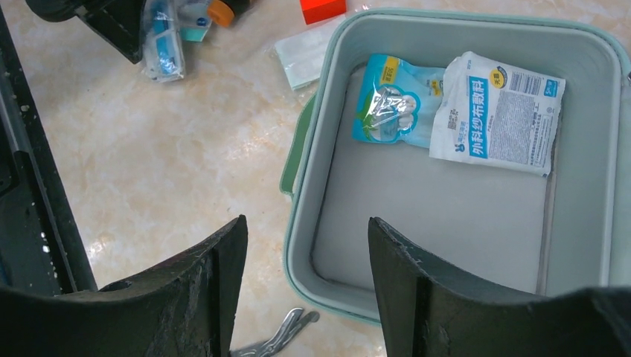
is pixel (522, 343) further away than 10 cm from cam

Nope

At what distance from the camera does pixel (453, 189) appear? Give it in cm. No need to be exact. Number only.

31

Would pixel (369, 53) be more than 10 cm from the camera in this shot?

Yep

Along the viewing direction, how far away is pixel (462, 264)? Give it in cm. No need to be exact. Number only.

30

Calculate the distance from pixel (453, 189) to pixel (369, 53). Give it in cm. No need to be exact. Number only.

16

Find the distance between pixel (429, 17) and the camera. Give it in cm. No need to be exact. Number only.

27

